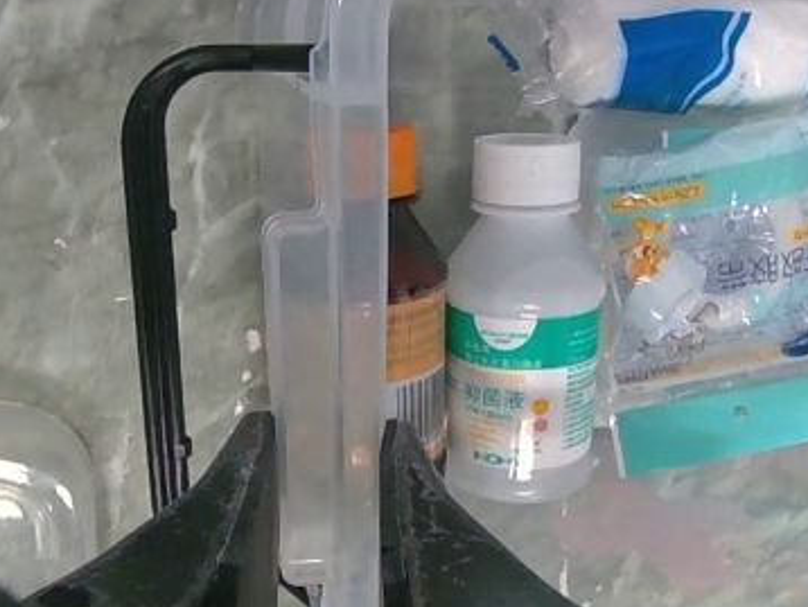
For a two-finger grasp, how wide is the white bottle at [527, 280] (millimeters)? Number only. 41
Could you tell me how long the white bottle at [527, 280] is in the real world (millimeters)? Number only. 101
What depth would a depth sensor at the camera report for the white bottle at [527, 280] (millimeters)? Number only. 231
